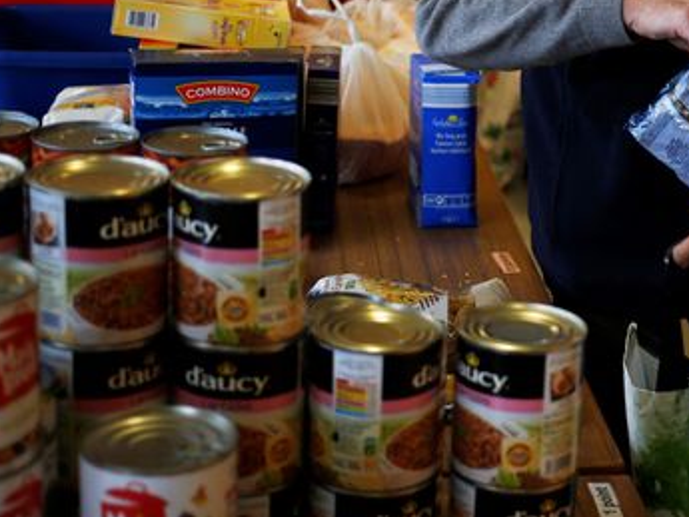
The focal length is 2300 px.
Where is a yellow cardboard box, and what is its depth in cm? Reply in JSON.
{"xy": [198, 16], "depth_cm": 293.3}
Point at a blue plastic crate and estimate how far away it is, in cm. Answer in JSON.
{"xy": [40, 52], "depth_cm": 295.0}
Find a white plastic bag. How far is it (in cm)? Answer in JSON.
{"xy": [364, 92], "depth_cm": 302.3}
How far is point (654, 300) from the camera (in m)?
2.83
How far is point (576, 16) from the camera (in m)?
2.62
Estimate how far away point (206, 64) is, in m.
2.69
